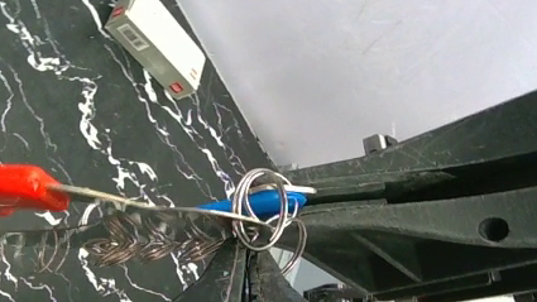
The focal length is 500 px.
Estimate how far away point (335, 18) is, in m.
0.615
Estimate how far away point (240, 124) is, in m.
0.684
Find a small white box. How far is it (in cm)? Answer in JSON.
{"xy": [142, 24], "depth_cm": 48.7}
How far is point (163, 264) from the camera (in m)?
0.492
